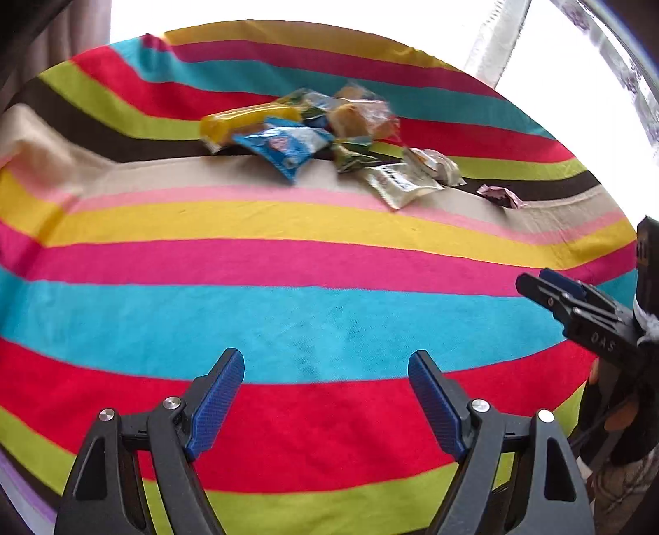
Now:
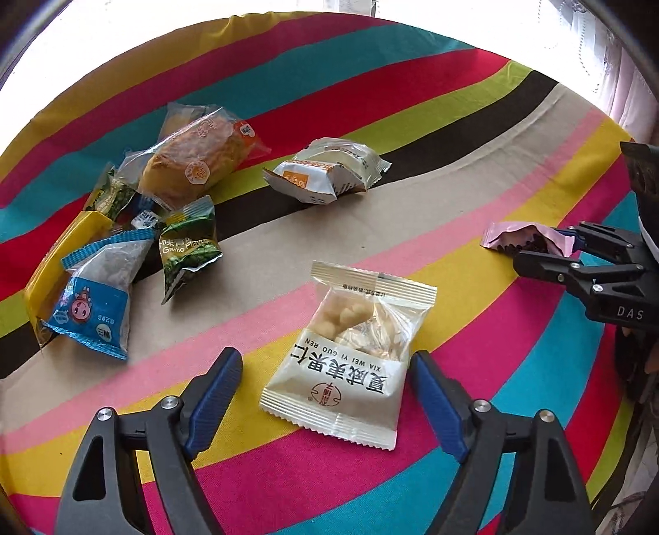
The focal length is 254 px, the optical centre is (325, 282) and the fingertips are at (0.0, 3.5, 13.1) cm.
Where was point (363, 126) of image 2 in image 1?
[459, 156]
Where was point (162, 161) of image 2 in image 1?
[354, 109]
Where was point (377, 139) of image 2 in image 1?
[464, 167]
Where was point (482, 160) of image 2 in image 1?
[522, 209]
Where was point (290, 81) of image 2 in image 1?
[429, 107]
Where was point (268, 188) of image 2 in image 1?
[398, 158]
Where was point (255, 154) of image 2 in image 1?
[392, 138]
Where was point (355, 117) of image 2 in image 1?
[457, 148]
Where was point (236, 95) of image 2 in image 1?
[394, 98]
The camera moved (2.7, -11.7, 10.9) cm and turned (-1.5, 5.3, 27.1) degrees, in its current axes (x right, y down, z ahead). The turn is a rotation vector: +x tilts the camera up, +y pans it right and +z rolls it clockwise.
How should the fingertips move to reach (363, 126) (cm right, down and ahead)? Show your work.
In image 1: (459, 156)
Lens distortion: too large to triangulate
Estimated depth ≈ 23.4 cm
Right of the camera ≈ 4.1 cm
Down from the camera ≈ -16.8 cm
From the fingertips = (right, down, depth) - fingertips = (4.1, -16.8, 23.4) - (0.0, 3.5, 13.1) = (4.1, -20.3, 10.3) cm
Would the fingertips close on that exact spot? no
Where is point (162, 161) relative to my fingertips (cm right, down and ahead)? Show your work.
In image 1: (354, 109)
Lens distortion: too large to triangulate
Estimated depth ≈ 13.7 cm
Right of the camera ≈ -11.5 cm
Down from the camera ≈ -8.6 cm
From the fingertips = (right, down, depth) - fingertips = (-11.5, -8.6, 13.7) - (0.0, 3.5, 13.1) = (-11.5, -12.1, 0.6) cm
Would the fingertips close on that exact spot? no
